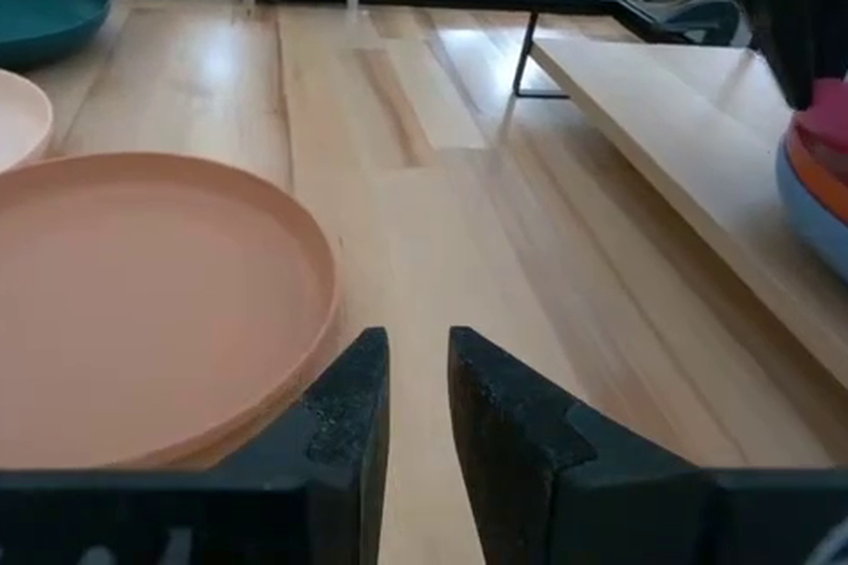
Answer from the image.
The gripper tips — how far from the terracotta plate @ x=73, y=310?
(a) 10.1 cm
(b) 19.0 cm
(b)
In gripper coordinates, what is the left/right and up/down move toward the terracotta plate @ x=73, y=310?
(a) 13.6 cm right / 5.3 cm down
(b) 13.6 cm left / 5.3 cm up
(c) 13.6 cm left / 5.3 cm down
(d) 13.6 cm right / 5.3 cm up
(c)
